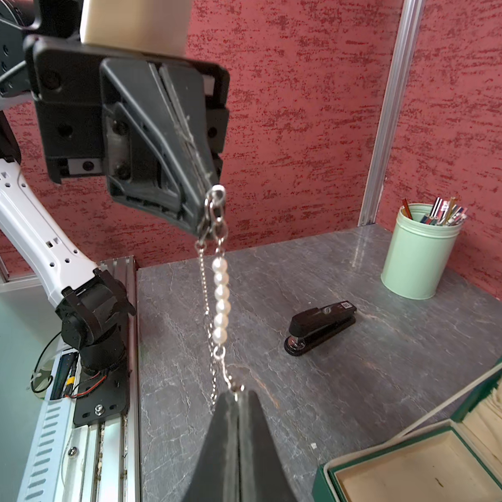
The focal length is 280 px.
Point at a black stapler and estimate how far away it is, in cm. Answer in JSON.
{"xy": [316, 324], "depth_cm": 46.9}
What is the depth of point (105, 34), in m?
0.134
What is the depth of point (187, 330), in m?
0.525
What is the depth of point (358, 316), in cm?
54.8
